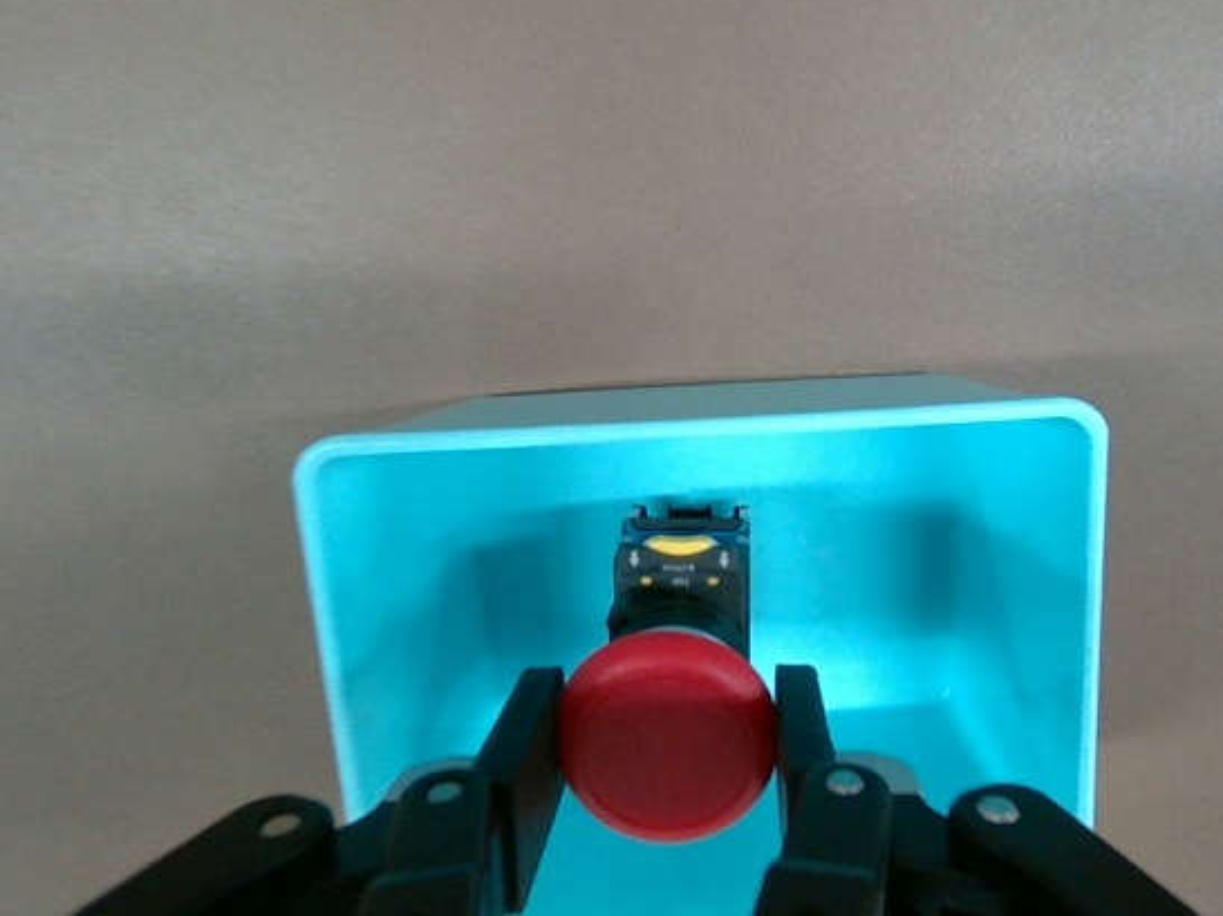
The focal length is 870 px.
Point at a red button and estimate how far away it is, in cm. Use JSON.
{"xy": [668, 715], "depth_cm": 14.1}
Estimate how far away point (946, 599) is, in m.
0.228
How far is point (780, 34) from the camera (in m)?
0.203
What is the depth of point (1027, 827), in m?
0.104
